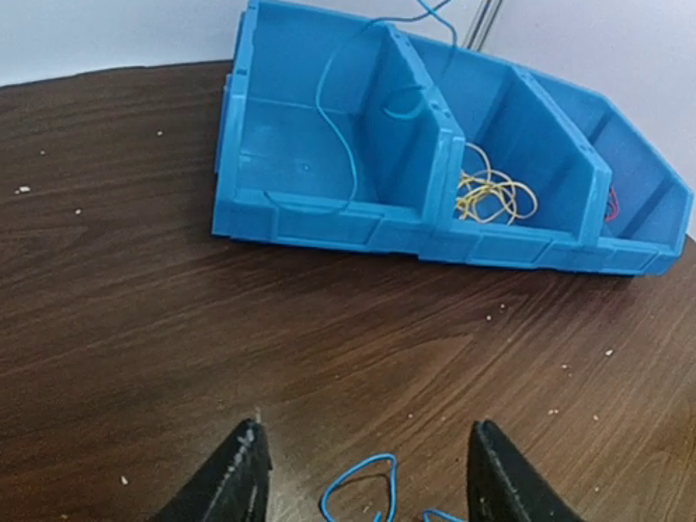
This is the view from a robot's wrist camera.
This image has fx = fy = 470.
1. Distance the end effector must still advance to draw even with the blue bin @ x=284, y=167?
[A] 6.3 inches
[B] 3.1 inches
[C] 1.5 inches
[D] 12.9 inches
[D] 12.9 inches
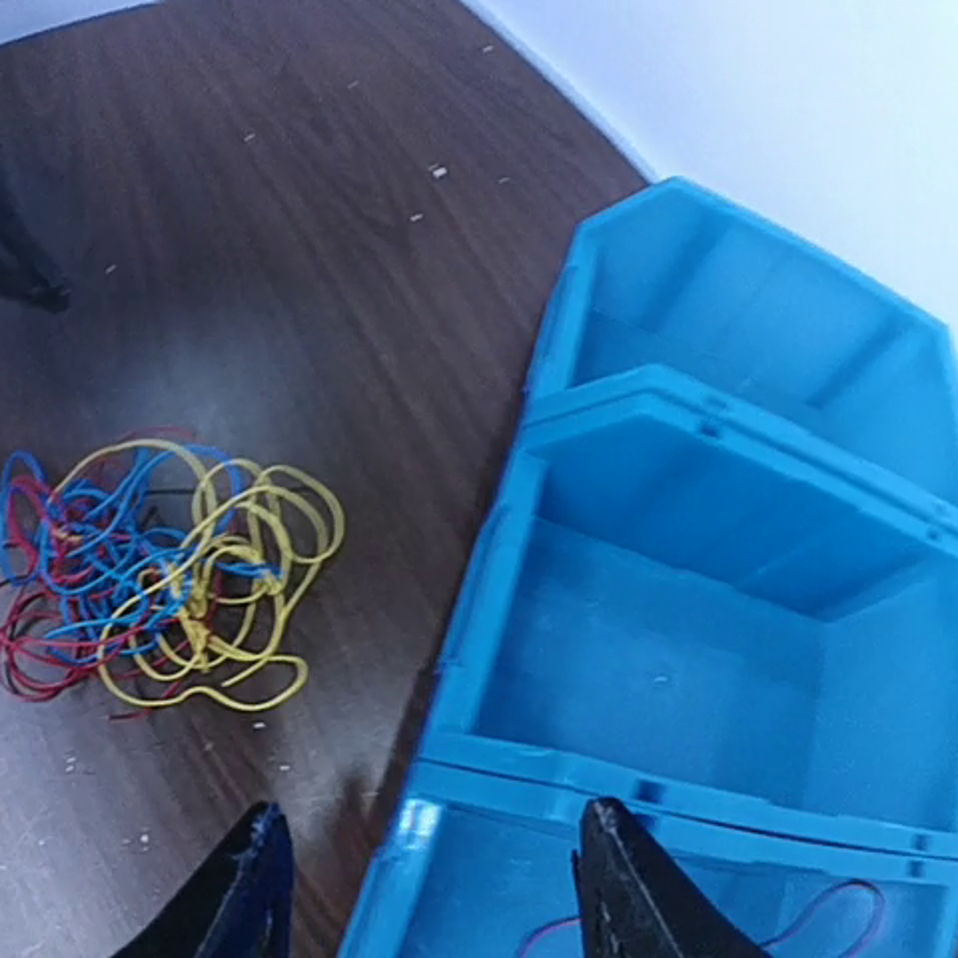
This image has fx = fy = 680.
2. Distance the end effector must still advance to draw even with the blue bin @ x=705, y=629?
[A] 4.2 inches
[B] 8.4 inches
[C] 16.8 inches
[B] 8.4 inches
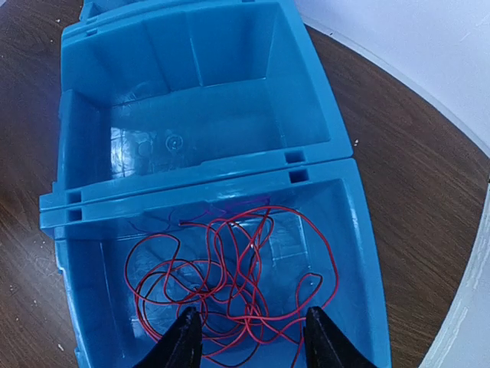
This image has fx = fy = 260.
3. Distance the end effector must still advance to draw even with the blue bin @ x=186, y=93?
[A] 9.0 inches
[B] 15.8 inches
[A] 9.0 inches
